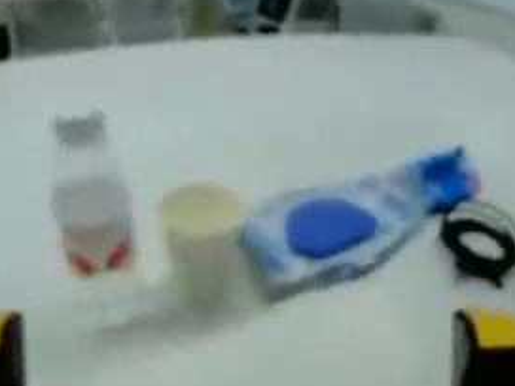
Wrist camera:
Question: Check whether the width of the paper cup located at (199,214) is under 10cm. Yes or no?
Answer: Yes.

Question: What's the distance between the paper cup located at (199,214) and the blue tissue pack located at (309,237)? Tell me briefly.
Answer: 13.7cm

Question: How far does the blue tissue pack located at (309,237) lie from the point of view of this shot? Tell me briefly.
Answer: The camera is 39.5cm from the blue tissue pack located at (309,237).

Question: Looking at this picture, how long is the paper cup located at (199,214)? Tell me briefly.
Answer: About 10.5cm.

